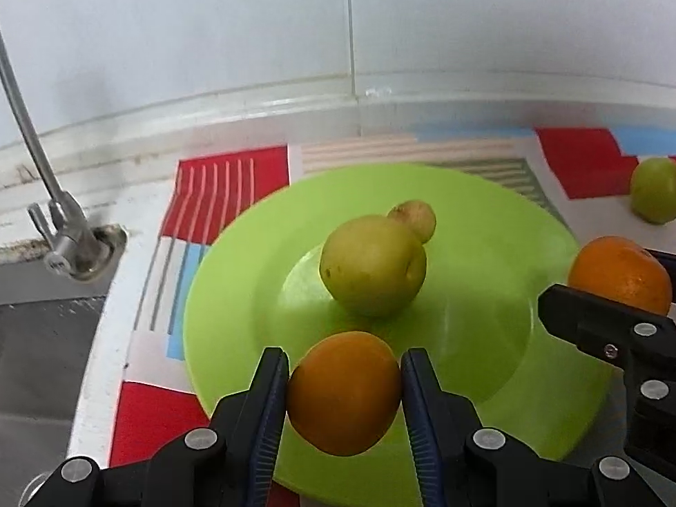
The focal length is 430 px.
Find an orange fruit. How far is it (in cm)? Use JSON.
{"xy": [346, 385], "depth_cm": 10.5}
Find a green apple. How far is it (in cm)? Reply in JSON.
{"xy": [657, 179], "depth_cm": 24.2}
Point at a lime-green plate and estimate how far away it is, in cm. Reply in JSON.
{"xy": [496, 251], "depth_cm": 23.9}
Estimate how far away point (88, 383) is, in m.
0.193
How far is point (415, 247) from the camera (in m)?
0.201
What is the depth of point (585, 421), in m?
0.148
